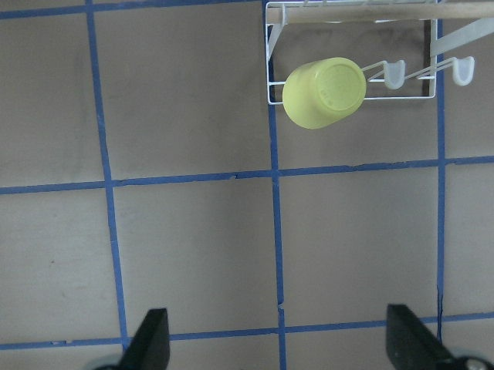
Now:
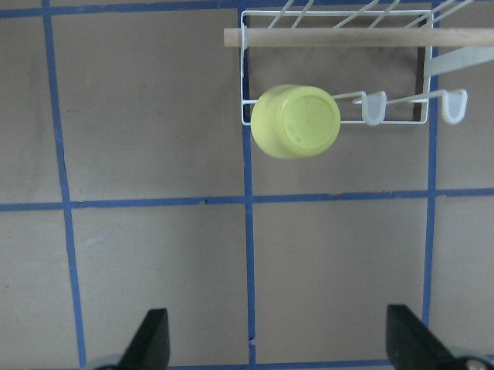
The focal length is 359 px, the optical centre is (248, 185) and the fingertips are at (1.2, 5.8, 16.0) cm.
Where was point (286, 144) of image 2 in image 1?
[320, 107]
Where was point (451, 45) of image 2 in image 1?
[459, 16]
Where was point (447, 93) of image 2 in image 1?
[457, 59]
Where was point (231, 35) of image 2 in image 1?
[273, 13]
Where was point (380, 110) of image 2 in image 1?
[400, 76]
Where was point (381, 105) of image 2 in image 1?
[401, 71]
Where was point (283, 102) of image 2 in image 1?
[316, 71]
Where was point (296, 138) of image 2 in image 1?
[328, 101]
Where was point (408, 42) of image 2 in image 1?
[422, 15]
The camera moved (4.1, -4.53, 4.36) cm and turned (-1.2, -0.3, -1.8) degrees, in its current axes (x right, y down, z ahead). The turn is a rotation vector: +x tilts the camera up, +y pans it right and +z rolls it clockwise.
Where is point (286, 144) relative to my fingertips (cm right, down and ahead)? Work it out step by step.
In image 1: (320, 107)
Lens distortion: small
Without the rotation = (320, 107) rotated by (1.2, 0.3, 1.8) degrees = (325, 101)
Disparity in y = 101 - 144 = -43 px
Pixels from centre = 101 - 185 = -84 px
Depth = (focal length · move down - pixels from centre · move ahead) / disparity = (359 · (-4.53) - (-84) · 4.36) / (-43) = (-1626.27 - (-366.24)) / (-43) = -1260.03 / (-43) = 29.3 cm
Right of the camera = (x - centre x) · depth / focal length = (286 - 248) · 29.3 / 359 = 3.1 cm
Down from the camera = (y - centre y) · depth / focal length = (144 - 185) · 29.3 / 359 = -3.3 cm
Offset = (right, down, depth) - fingertips = (3.1, -3.3, 29.3) - (1.2, 5.8, 16.0) = (1.9, -9.1, 13.3) cm
Between the fingers? no
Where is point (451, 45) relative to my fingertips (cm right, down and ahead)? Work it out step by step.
In image 1: (459, 16)
Lens distortion: small
Without the rotation = (459, 16) rotated by (1.2, 0.3, 1.8) degrees = (469, 13)
Disparity in y = 13 - 45 = -32 px
Pixels from centre = 13 - 185 = -172 px
Depth = (focal length · move down - pixels from centre · move ahead) / disparity = (359 · (-4.53) - (-172) · 4.36) / (-32) = (-1626.27 - (-749.92)) / (-32) = -876.35 / (-32) = 27.4 cm
Right of the camera = (x - centre x) · depth / focal length = (451 - 248) · 27.4 / 359 = 15.5 cm
Down from the camera = (y - centre y) · depth / focal length = (45 - 185) · 27.4 / 359 = -10.7 cm
Offset = (right, down, depth) - fingertips = (15.5, -10.7, 27.4) - (1.2, 5.8, 16.0) = (14.3, -16.5, 11.4) cm
Between the fingers? no
